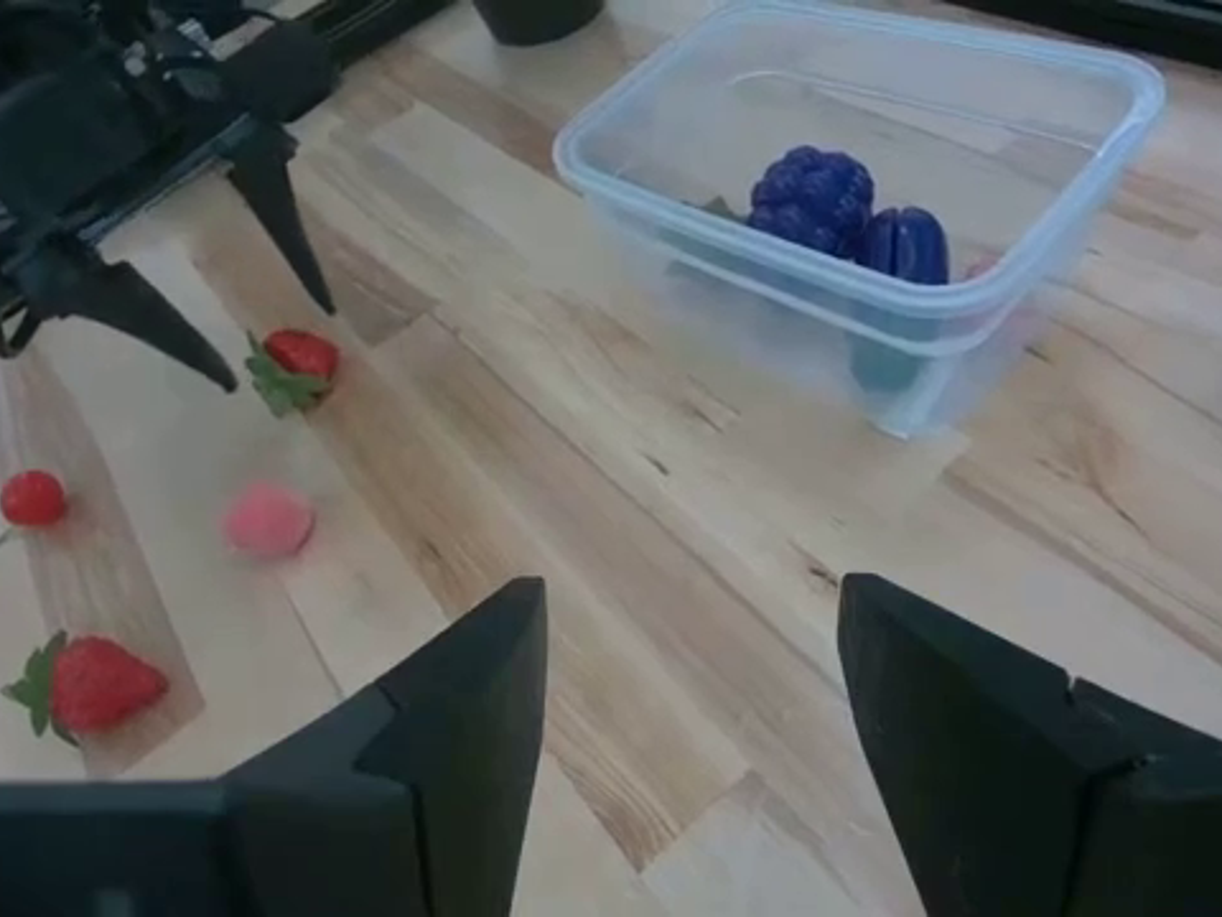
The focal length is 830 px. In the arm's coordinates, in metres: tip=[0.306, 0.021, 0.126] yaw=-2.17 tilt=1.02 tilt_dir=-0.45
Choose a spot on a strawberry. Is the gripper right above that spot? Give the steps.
Strawberry: at (90, 683)
Going straight down, the gripper lands at: (783, 847)
Gap right in the image ≈ -0.231 m
Gap up in the image ≈ 0.060 m
Image right, in the arm's axes = (cos(yaw), sin(yaw)) = (cos(-2.17), sin(-2.17)) = (-0.564, -0.826)
Image up, in the arm's axes = (-sin(yaw), cos(yaw)) = (0.826, -0.564)
Move = gap right · image right + gap up · image up = -0.231 · (-0.564, -0.826) + 0.060 · (0.826, -0.564) = (0.180, 0.157) m
Goal = tip + move = (0.306, 0.021) + (0.180, 0.157) = (0.486, 0.178) m
Length of the move = √(0.180² + 0.157²) = 0.239 m
Lined up (within 0.02 m)? 0.239 ≥ 0.02, so no
